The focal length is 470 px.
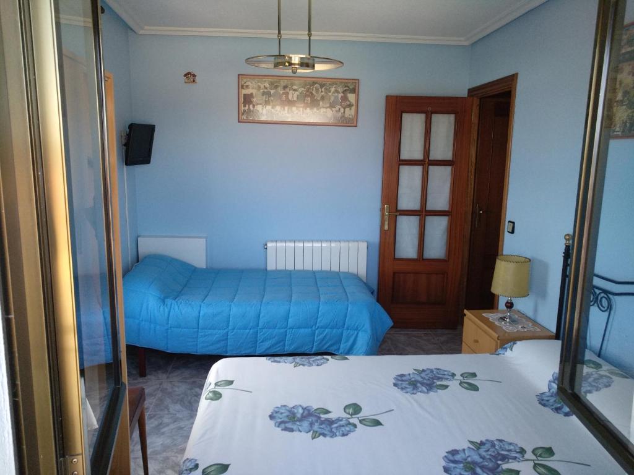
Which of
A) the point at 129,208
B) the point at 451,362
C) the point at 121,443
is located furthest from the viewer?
the point at 129,208

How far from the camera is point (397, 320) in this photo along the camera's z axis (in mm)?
4383

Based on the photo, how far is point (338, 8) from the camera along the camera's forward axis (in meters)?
3.38

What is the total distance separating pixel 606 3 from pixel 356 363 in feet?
5.83

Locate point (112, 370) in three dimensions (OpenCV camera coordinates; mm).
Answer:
(-458, 299, 1051)

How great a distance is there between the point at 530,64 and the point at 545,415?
2.34 metres

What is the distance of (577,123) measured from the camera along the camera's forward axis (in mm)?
2664

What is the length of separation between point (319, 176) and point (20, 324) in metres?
3.84

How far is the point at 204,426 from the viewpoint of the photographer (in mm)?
1775

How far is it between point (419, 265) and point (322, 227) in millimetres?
963

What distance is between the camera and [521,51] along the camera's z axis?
3307mm

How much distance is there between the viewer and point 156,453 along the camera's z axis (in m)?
2.46

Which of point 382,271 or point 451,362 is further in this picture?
point 382,271

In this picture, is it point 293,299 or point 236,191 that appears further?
point 236,191

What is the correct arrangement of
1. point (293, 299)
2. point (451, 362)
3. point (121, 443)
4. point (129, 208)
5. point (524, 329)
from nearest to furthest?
point (121, 443) < point (451, 362) < point (524, 329) < point (293, 299) < point (129, 208)

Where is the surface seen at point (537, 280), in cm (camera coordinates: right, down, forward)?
(142, 28, 303)

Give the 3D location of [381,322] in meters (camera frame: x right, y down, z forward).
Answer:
(0.48, 0.63, 3.49)

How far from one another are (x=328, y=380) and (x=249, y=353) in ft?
4.15

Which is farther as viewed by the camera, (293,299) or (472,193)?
(472,193)

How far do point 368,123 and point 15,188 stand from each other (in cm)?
395

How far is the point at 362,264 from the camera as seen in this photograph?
4355mm

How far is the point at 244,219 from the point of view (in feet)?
14.2

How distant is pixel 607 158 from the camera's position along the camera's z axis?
111 centimetres
